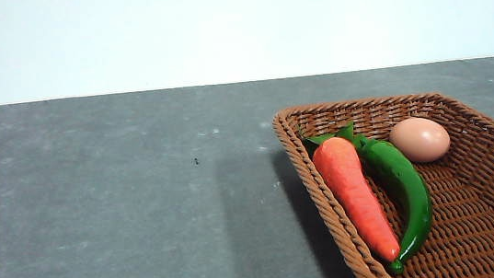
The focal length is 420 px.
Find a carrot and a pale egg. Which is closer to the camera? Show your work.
Carrot: at (355, 195), depth: about 32.1 cm
Pale egg: at (420, 139), depth: about 41.1 cm
Comparison: 32.1 < 41.1
Closer: carrot
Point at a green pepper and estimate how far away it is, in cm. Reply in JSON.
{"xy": [407, 193], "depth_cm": 33.5}
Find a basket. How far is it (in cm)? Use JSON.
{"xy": [360, 272], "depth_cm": 22.0}
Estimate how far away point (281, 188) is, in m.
0.42
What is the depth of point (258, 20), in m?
0.69
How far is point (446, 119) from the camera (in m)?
0.44
